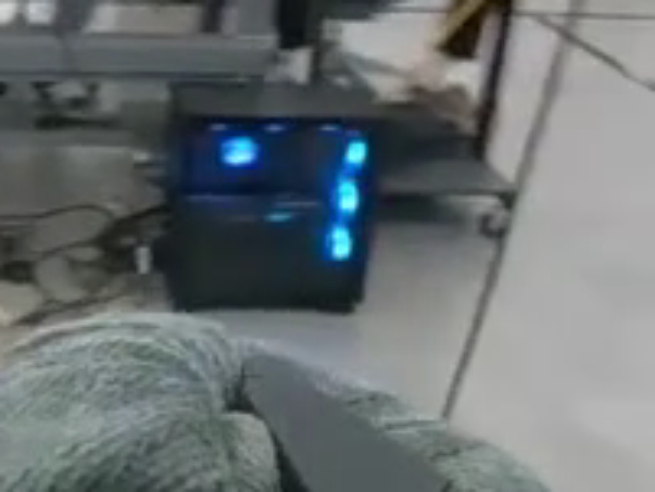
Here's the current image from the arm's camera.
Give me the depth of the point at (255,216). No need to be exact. The estimated depth of the point at (255,216) from the camera is 2.4 m.
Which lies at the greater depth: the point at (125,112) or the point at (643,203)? From the camera's viewpoint, the farther of the point at (125,112) and the point at (643,203) is the point at (643,203).
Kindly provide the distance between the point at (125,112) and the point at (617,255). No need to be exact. The distance of the point at (125,112) from the point at (617,255) is about 1.3 m.
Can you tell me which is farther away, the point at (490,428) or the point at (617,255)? Between the point at (490,428) and the point at (617,255), the greater distance from the camera belongs to the point at (617,255).
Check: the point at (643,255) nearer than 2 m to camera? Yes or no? no
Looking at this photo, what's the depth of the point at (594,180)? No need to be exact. From the lens, the point at (594,180) is about 3.5 m away.
